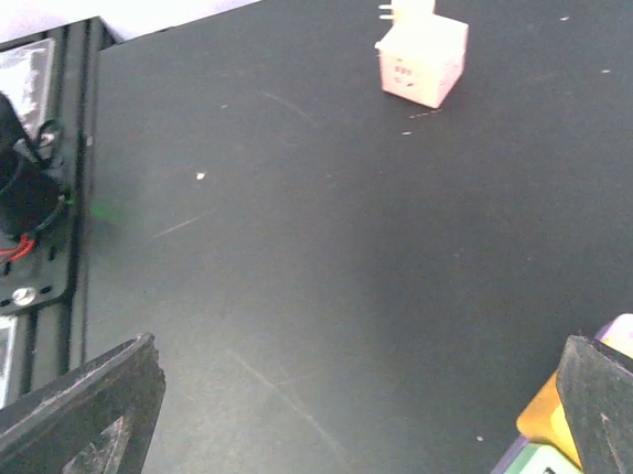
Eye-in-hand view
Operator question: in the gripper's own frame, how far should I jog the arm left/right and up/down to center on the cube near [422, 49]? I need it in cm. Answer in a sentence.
In the gripper's own frame, pointing the fingers straight at the cube near [422, 49] calls for a shift of 5.6 centimeters right and 3.5 centimeters up.

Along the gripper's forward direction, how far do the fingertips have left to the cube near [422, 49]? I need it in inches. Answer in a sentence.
The axial distance from the jaws to the cube near [422, 49] is 13.0 inches.

